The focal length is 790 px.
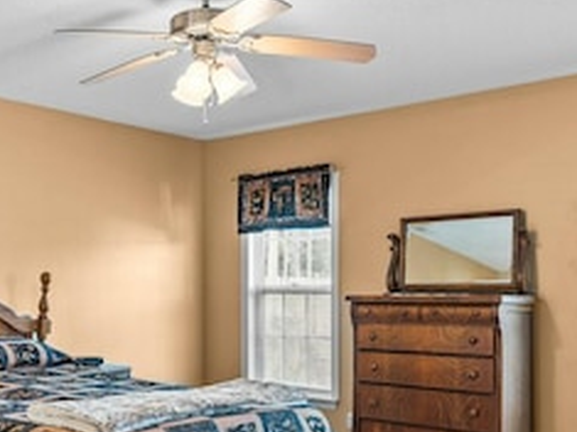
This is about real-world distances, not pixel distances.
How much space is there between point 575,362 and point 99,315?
9.73ft

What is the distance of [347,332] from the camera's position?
224 inches

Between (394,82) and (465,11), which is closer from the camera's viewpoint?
(465,11)

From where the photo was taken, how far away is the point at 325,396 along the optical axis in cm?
577

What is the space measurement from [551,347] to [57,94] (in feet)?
10.8

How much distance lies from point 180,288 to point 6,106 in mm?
2077

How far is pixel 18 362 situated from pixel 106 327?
1342mm

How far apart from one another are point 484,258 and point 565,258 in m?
0.43

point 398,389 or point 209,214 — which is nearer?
point 398,389

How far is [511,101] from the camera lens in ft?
17.1

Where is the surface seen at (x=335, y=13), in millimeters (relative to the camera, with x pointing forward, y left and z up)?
(3746, -169, 887)

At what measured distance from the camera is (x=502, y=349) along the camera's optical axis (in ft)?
15.1

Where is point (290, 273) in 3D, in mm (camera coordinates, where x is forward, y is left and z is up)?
(6112, 12, -446)

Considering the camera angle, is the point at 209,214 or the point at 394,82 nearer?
the point at 394,82

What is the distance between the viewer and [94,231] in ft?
18.0

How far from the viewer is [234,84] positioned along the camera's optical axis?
3201mm

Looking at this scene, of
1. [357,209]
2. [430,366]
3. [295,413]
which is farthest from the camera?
[357,209]

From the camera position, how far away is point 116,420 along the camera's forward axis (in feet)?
8.57

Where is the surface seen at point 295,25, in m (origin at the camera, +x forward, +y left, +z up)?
(3.87, 0.00, 0.87)

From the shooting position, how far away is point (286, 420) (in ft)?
10.9

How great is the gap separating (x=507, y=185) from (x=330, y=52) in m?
2.30

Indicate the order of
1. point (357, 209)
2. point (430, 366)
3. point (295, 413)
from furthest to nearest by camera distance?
1. point (357, 209)
2. point (430, 366)
3. point (295, 413)

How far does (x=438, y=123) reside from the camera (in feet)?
17.9
